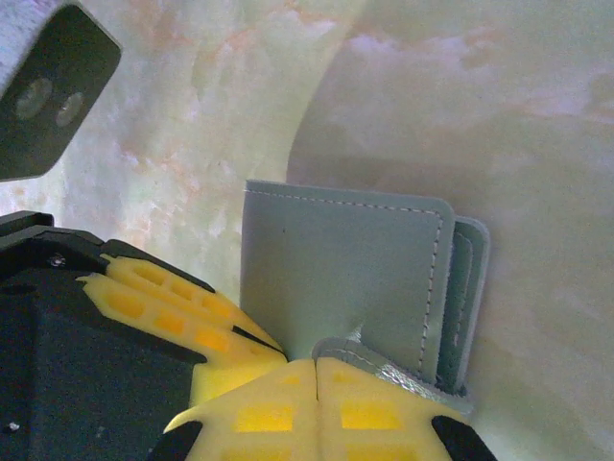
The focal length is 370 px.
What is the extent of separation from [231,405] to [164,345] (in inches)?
1.02

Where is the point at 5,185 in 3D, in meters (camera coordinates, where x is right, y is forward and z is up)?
(-0.320, 0.388, 0.048)

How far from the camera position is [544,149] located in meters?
0.082

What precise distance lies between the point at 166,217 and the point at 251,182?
82 mm

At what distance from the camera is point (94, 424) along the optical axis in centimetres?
8.2

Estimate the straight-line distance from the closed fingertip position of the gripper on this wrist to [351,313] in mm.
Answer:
19

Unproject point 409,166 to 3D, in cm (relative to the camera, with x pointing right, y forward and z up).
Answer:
(2.7, 10.3, 1.8)

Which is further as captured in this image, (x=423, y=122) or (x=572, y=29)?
(x=423, y=122)

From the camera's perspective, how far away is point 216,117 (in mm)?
155

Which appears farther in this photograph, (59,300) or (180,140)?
(180,140)

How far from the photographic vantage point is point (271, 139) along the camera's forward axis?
136mm

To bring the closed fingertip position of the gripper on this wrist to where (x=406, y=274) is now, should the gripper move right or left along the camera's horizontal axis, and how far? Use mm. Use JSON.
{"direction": "right", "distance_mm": 21}

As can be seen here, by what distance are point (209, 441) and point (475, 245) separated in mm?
67

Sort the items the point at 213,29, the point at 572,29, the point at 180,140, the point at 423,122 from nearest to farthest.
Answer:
1. the point at 572,29
2. the point at 423,122
3. the point at 213,29
4. the point at 180,140

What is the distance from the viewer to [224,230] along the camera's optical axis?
0.157 meters

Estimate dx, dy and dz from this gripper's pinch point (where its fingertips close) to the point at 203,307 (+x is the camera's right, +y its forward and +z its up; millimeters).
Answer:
(-35, 24, 12)

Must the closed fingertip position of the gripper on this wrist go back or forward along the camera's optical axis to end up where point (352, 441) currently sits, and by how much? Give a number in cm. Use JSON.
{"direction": "back", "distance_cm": 3.5}

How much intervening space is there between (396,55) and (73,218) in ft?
0.857

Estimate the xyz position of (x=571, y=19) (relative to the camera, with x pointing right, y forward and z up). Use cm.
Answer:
(5.5, 7.7, 4.4)

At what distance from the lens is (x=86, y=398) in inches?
3.17

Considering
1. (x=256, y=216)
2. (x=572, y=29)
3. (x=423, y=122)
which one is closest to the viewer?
(x=572, y=29)

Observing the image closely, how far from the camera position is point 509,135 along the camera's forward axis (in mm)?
86

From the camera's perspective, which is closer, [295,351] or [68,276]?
[68,276]

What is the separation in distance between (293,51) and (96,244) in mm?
89

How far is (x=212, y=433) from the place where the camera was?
0.196ft

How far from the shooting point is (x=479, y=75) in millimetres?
90

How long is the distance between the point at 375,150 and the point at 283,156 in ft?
0.121
